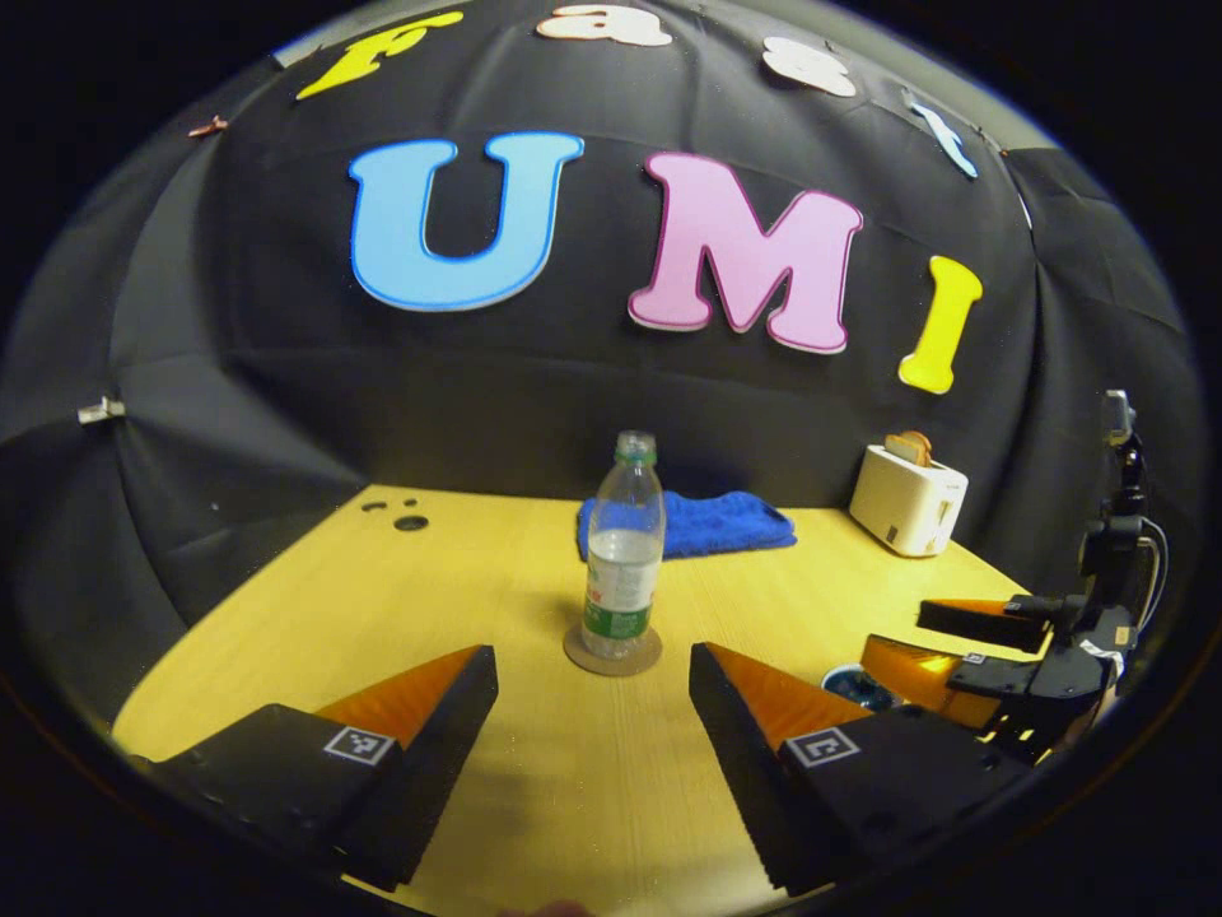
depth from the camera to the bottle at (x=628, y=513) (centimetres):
13.9
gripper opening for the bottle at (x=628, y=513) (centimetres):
2.7
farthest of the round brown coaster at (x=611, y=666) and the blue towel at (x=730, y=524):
blue towel
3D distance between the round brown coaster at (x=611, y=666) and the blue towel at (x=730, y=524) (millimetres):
148
